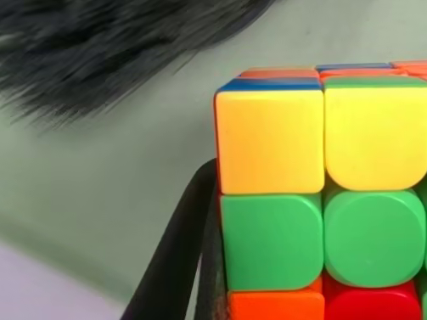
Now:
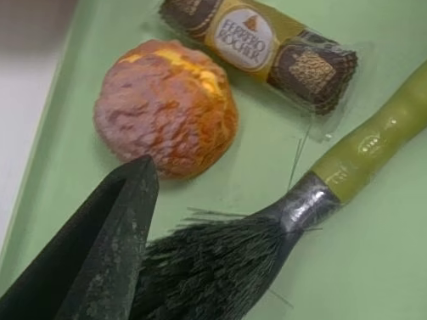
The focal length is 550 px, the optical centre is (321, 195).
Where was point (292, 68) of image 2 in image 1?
out of view
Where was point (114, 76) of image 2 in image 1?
out of view
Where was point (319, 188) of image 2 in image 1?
out of view
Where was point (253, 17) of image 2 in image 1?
out of view
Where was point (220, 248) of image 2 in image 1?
out of view
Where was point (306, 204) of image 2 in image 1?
out of view
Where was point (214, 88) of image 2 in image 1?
out of view
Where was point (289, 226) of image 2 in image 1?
out of view
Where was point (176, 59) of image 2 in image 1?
out of view
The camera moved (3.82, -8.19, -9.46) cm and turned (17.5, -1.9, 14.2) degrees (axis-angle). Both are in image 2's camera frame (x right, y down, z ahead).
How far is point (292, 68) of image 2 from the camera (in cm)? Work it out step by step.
Same point in image 1: out of view, so can't triangulate
Depth by eye ≈ 29.5 cm
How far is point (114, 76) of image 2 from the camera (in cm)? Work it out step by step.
Same point in image 1: out of view, so can't triangulate
Depth by eye ≈ 28.2 cm
